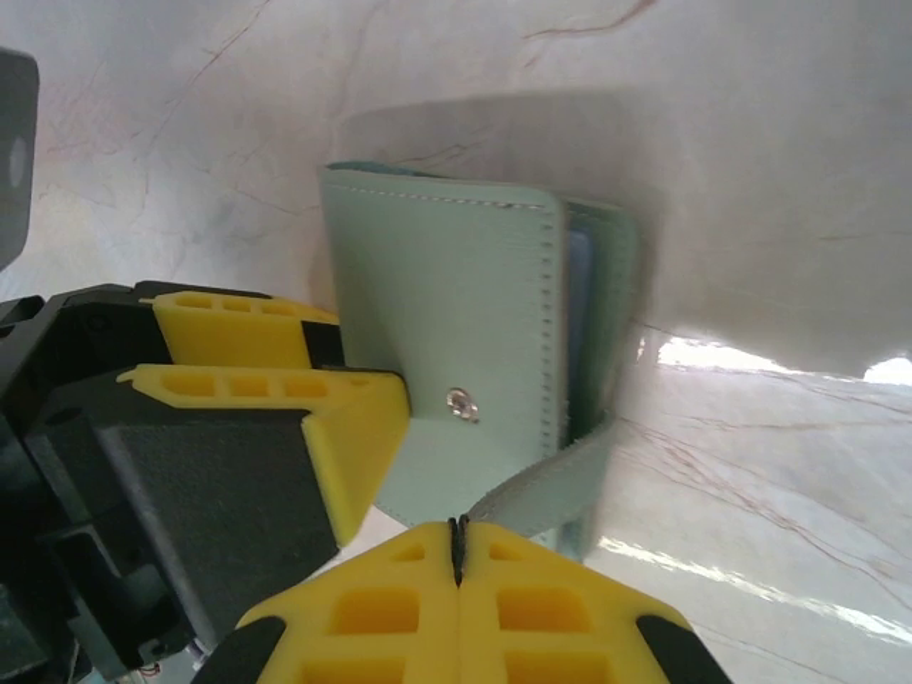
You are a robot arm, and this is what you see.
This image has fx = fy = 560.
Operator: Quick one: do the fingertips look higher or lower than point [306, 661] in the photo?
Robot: Higher
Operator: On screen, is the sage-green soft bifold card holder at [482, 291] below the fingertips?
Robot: No
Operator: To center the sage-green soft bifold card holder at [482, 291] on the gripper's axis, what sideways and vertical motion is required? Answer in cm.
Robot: 0.5 centimetres right, 3.1 centimetres up
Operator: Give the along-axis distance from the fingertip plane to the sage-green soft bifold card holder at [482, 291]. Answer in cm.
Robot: 4.2 centimetres
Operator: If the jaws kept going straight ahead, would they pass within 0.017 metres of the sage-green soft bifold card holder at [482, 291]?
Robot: No
